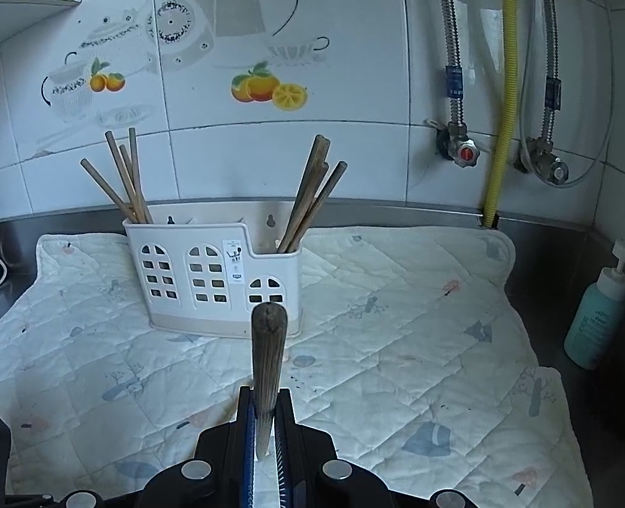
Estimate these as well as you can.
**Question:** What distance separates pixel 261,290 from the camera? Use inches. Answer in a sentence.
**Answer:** That's 15.3 inches.

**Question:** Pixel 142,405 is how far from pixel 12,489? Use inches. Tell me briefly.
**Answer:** approx 6.4 inches

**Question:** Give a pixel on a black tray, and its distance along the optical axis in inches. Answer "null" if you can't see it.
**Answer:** null

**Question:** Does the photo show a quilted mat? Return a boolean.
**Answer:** true

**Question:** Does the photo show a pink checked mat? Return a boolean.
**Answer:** false

